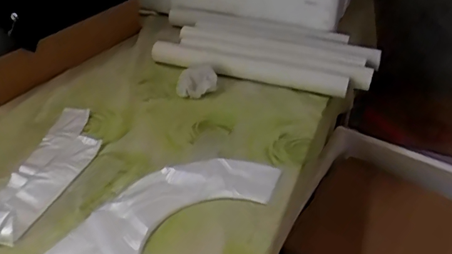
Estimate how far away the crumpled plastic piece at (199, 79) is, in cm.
74.2
